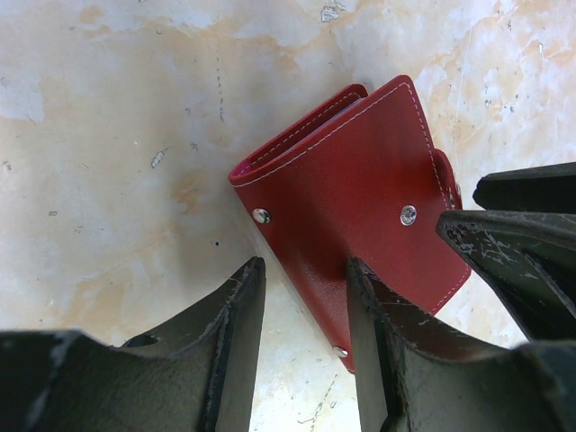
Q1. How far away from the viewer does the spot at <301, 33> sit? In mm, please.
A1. The spot at <301, 33> sits about 146mm away.

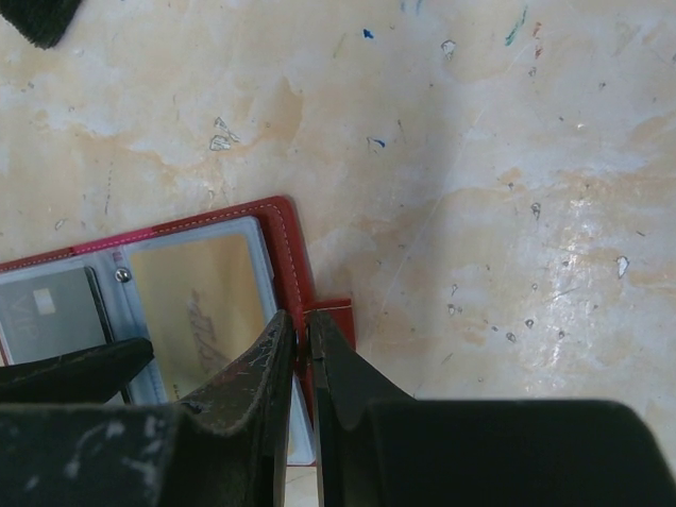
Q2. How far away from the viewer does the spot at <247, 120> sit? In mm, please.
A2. The spot at <247, 120> sits about 163mm away.

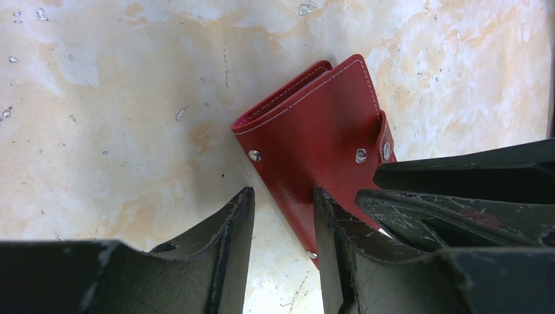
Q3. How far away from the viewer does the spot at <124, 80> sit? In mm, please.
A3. The spot at <124, 80> sits about 118mm away.

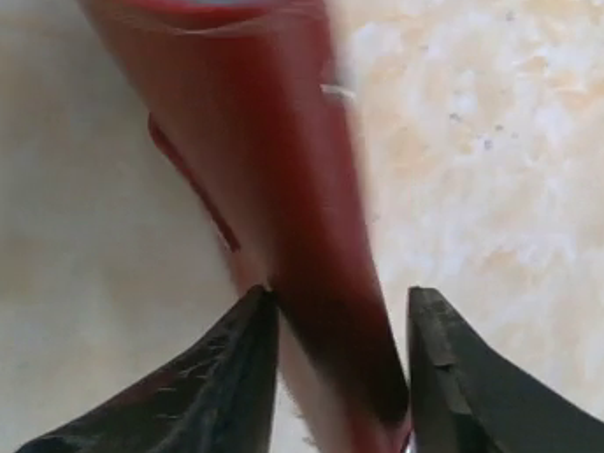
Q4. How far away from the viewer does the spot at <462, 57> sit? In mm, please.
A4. The spot at <462, 57> sits about 235mm away.

